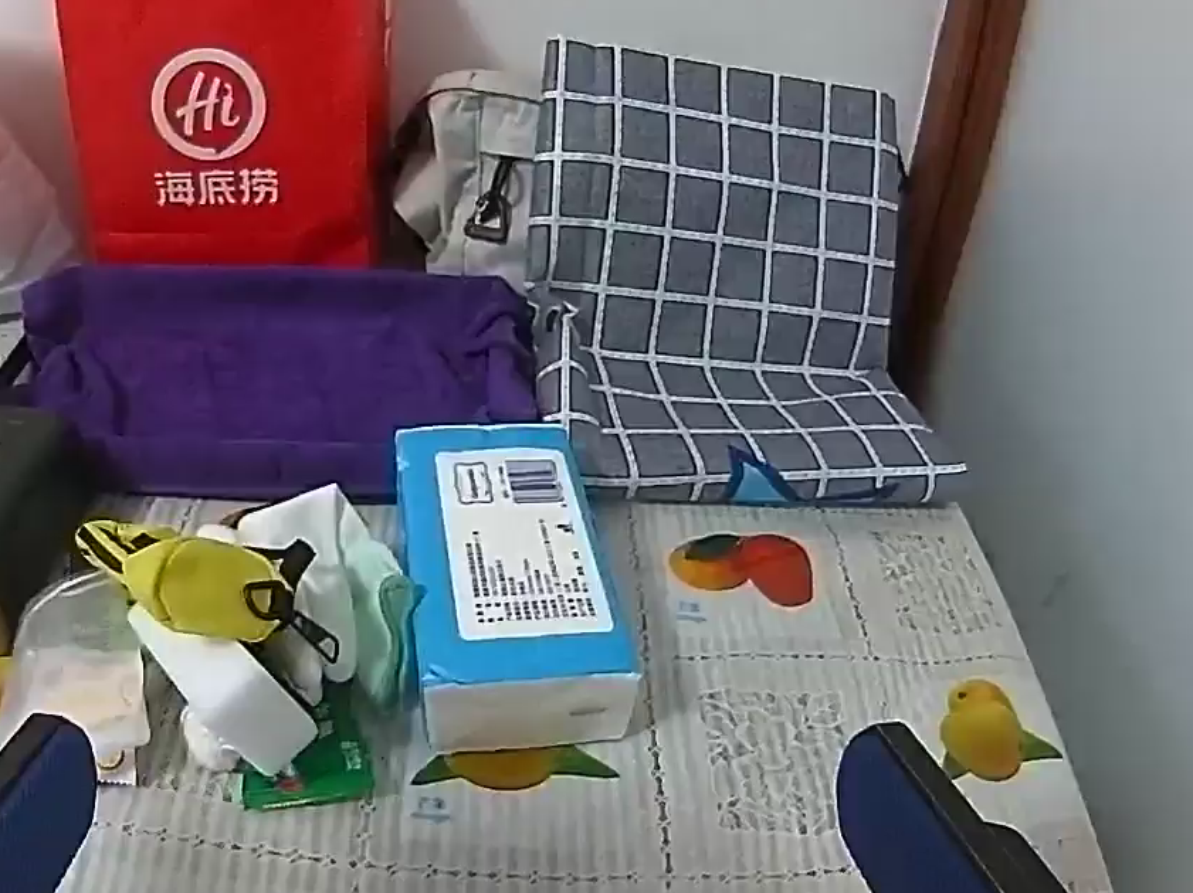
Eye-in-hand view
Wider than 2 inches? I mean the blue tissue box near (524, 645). yes
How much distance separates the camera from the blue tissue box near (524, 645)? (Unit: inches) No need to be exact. Approximately 14 inches.
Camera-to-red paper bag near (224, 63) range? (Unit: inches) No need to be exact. 21 inches.
